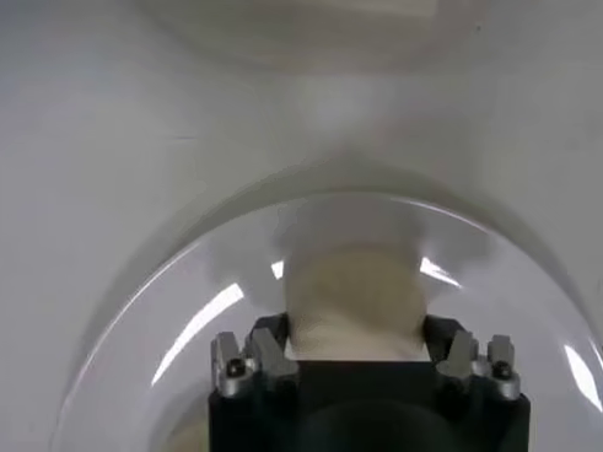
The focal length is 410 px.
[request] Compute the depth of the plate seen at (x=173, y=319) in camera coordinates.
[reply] 22.2 centimeters
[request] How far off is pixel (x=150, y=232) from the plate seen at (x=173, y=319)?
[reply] 5.5 centimeters
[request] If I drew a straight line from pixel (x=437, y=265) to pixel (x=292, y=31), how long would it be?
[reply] 16.7 centimeters
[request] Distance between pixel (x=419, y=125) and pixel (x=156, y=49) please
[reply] 16.7 centimeters
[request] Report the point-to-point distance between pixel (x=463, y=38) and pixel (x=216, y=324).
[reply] 23.4 centimeters
